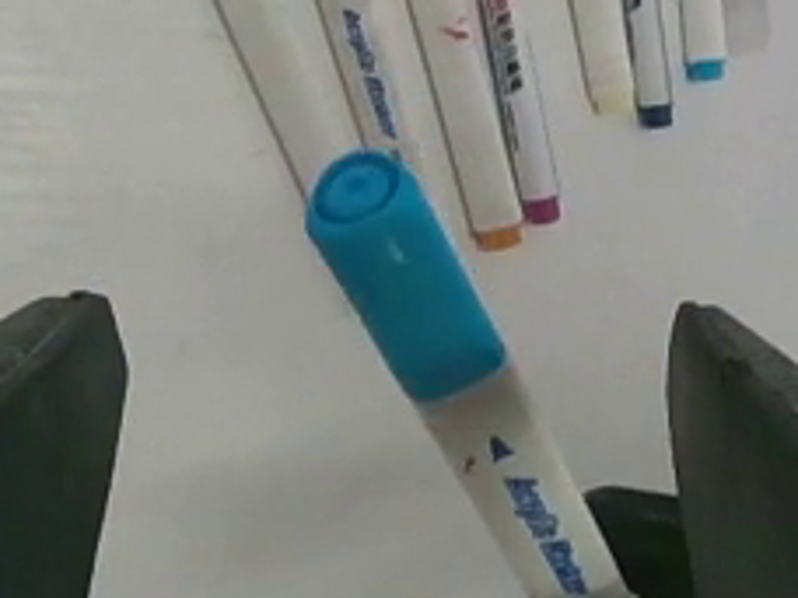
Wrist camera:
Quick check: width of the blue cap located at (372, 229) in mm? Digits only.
12
